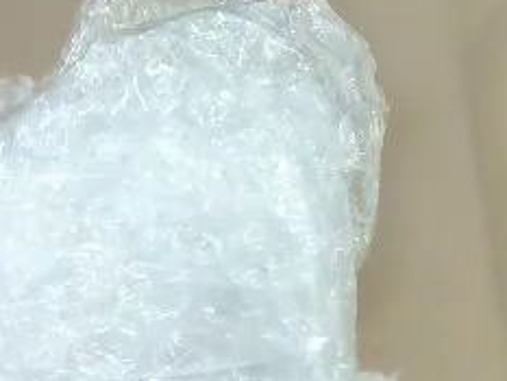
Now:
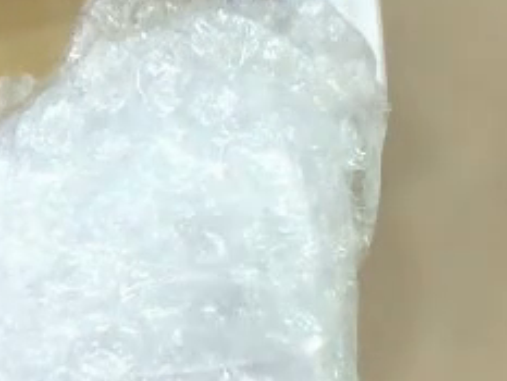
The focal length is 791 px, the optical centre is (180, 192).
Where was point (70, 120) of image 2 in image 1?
moved
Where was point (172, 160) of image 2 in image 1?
moved
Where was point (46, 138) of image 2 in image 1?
moved
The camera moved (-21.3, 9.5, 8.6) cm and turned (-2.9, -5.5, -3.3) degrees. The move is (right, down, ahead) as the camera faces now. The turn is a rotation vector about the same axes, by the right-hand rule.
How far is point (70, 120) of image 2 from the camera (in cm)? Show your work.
Match in image 1: it moved, so can't triangulate
Depth by eye ≈ 10.1 cm
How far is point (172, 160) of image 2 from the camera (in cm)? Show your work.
Match in image 1: it moved, so can't triangulate
Depth by eye ≈ 10.0 cm
